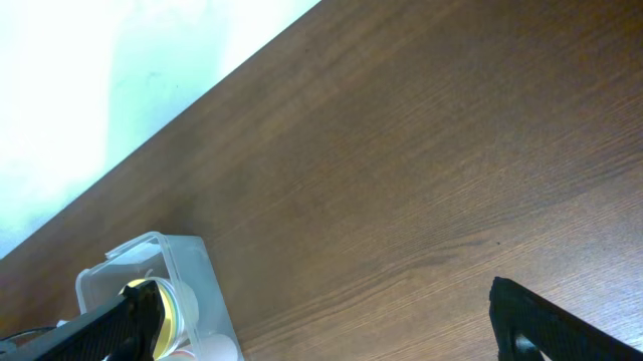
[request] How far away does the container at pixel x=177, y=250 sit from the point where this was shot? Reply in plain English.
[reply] 18.1 inches or so.
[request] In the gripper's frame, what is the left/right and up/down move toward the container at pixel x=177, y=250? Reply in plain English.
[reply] The gripper should go 7.9 inches to the left and 8.3 inches down.
